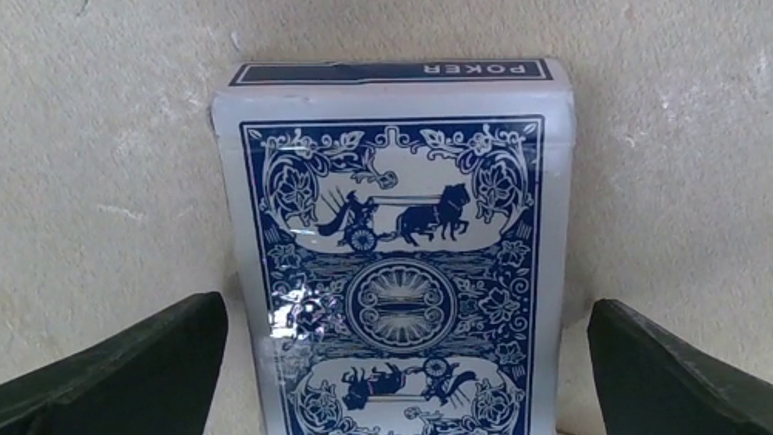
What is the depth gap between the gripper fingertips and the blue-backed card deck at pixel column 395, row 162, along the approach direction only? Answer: Something like 0.006 m.
